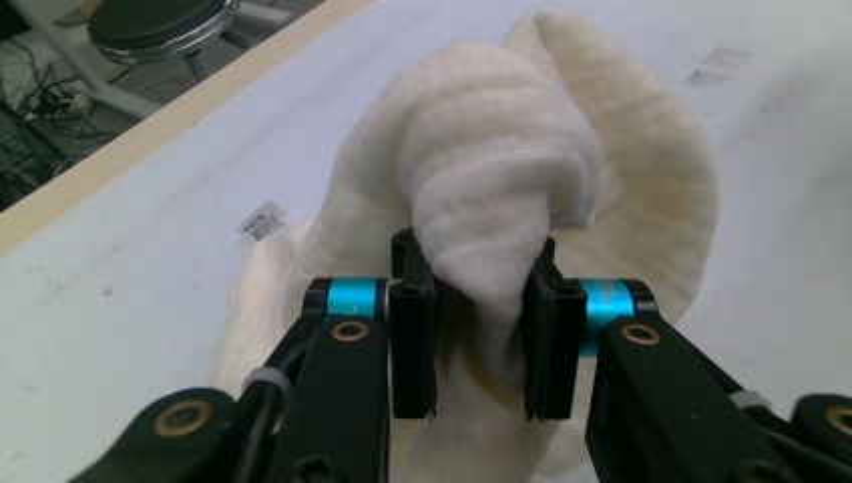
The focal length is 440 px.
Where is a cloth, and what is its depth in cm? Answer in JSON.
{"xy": [525, 139], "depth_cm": 8.7}
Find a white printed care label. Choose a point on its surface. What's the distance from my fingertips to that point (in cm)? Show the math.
Where the fingertips would meet: pixel (463, 270), depth ~ 11.4 cm
White printed care label: pixel (264, 222), depth ~ 27.7 cm
Ahead = object depth - fingertip depth = 27.7 - 11.4 = 16.3 cm
Right of the fingertips ~ -11.2 cm
Down from the fingertips ~ -2.0 cm
Distance = sqrt(ahead**2 + right**2 + down**2) = sqrt(16.3**2 + (-11.2)**2 + (-2.0)**2) = 19.9 cm
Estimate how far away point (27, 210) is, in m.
0.319
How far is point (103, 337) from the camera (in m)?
0.245
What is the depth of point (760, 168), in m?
0.249
